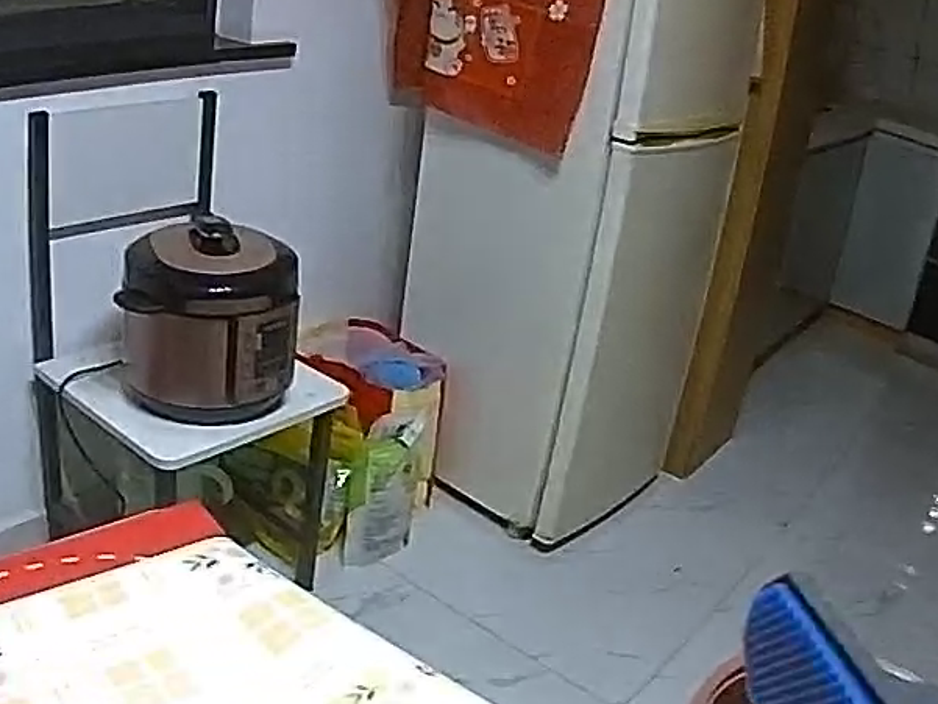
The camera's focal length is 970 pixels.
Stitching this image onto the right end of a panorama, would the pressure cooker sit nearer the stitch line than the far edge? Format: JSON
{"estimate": "yes"}
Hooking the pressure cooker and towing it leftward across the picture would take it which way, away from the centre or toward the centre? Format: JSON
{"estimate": "away from the centre"}
